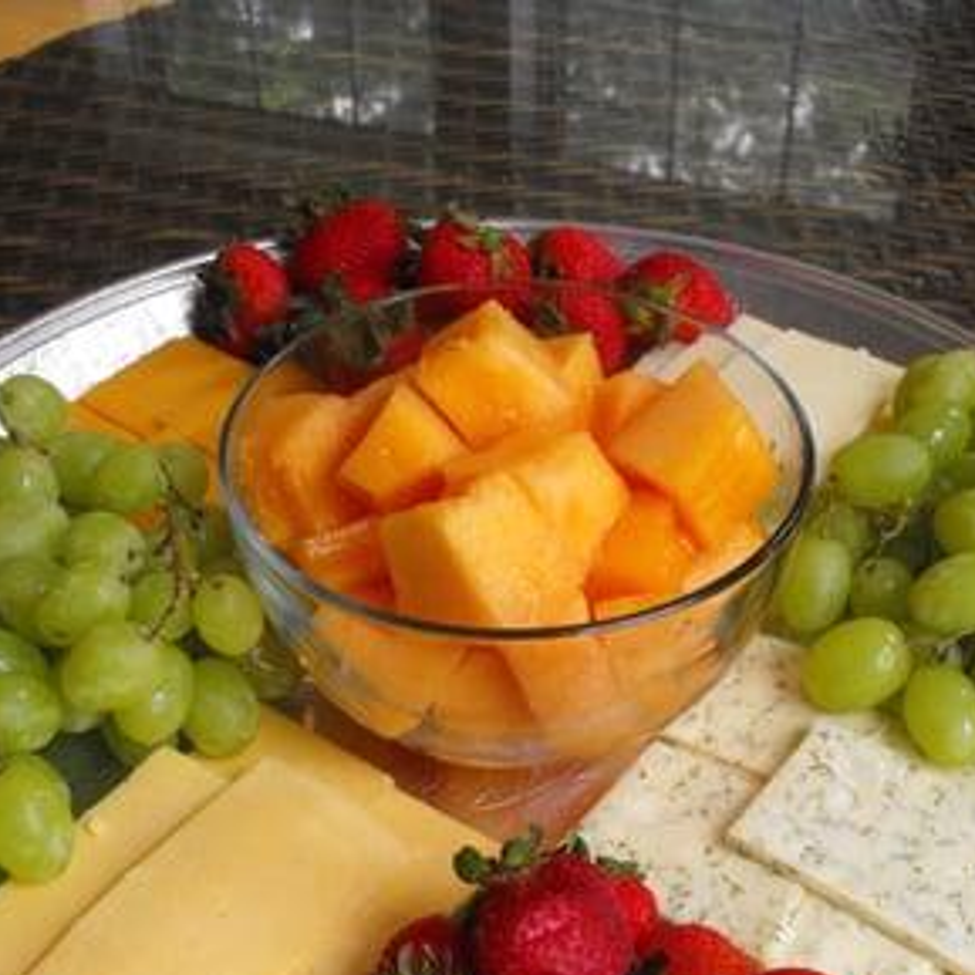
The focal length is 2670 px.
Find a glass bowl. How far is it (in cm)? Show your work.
Position in the image: (497, 662)
Opposite edges: (227, 494), (747, 635)
Apparent span = √((747 − 227)² + (635 − 494)²) = 539 px
Physical span ≈ 14.3 cm
Depth = focal length × physical span ÷ apparent span = 2670 × 14.3 ÷ 539 = 70.8 cm
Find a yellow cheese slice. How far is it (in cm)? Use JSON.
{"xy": [214, 922], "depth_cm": 66.0}
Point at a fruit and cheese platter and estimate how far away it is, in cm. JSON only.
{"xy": [497, 767], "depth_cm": 73.8}
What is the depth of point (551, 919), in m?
0.611
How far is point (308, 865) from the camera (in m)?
0.674
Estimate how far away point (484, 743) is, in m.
0.721
